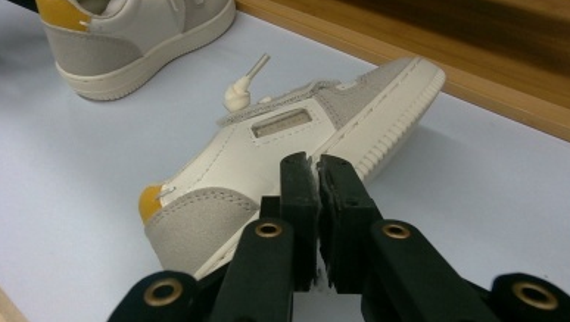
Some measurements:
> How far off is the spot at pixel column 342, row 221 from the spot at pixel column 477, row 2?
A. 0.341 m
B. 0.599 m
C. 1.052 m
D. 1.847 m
A. 0.341 m
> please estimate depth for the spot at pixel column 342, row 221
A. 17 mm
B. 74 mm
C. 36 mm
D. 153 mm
B. 74 mm
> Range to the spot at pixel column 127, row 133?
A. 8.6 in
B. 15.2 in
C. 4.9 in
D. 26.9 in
A. 8.6 in
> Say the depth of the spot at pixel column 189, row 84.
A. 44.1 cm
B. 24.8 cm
B. 24.8 cm
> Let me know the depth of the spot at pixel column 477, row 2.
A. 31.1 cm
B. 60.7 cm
A. 31.1 cm
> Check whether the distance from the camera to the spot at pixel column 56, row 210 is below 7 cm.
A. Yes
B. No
B. No
